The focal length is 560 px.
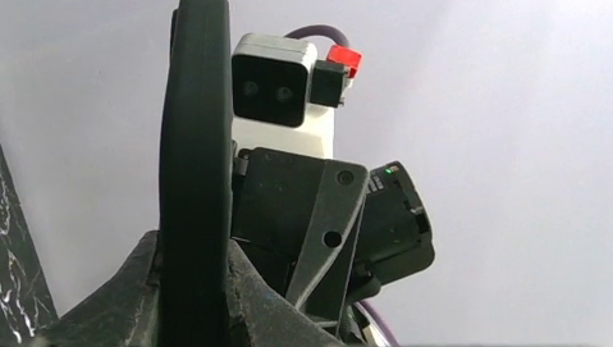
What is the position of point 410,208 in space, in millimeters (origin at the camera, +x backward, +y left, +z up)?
(-351, -61, -21)

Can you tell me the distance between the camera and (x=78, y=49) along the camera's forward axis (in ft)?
2.410

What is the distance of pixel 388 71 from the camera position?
2.452 feet

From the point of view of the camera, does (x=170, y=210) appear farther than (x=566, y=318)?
No

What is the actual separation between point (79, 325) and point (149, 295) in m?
0.017

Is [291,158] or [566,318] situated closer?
[291,158]

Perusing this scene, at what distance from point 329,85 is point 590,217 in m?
0.588

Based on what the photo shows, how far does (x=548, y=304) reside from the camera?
77.3 cm

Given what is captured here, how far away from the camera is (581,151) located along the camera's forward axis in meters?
0.757

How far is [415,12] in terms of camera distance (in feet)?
2.439

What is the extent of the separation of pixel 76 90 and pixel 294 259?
0.586 meters

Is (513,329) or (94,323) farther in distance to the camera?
(513,329)

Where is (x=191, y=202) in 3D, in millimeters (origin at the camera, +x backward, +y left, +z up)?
(-97, 21, -5)

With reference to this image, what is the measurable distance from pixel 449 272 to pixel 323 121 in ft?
1.675

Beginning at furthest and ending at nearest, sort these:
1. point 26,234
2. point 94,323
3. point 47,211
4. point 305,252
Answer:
point 47,211, point 26,234, point 305,252, point 94,323

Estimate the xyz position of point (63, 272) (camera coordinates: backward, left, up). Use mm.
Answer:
(-731, 341, -139)

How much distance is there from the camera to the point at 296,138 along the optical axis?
0.299 m

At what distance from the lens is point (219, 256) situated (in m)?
0.100

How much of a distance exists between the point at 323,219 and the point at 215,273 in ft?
0.532

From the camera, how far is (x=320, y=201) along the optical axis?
0.266 m

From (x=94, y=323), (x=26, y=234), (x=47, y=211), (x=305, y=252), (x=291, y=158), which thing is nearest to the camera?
(x=94, y=323)

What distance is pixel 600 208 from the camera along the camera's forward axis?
0.764 metres

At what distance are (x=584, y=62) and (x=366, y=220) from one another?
0.526m
